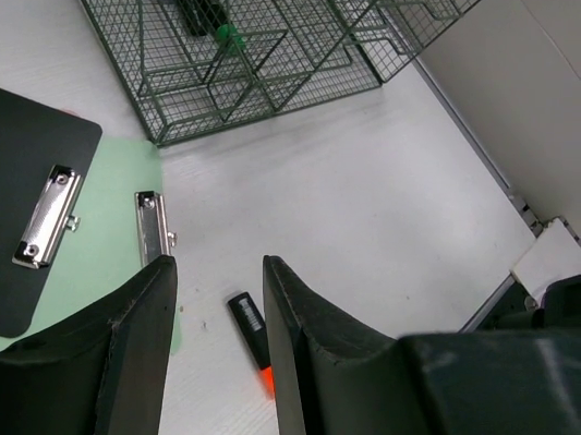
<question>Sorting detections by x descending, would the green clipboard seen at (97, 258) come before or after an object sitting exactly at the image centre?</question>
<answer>After</answer>
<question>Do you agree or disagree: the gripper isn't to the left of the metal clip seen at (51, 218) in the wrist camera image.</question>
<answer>Agree</answer>
